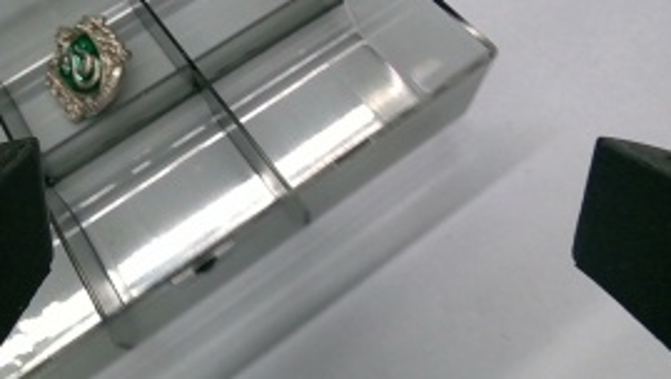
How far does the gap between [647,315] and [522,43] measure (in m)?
0.131

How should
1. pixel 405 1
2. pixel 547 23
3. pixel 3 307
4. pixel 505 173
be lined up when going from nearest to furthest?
pixel 3 307
pixel 405 1
pixel 505 173
pixel 547 23

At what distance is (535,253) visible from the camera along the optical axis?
169mm

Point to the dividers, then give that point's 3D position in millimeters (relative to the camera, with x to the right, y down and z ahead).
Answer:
(198, 81), at (-44, -35, 169)

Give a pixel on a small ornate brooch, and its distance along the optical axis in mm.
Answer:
(86,68), 182 mm

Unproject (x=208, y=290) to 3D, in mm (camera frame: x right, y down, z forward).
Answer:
(-37, 29, 154)

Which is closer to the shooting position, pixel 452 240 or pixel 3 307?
pixel 3 307

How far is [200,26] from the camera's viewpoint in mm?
198

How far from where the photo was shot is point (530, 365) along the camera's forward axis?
15.8cm

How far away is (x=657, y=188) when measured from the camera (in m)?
0.081

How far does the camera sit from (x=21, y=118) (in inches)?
7.06

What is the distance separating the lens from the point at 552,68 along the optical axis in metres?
0.192

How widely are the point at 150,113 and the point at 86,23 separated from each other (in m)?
0.048

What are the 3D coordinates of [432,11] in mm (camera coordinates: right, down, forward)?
(26, -49, 150)

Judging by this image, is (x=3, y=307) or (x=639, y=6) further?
(x=639, y=6)

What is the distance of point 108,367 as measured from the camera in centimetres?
15.4

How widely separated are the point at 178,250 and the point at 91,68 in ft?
0.243

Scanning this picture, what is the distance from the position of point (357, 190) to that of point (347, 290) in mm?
31

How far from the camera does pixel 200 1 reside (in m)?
0.202
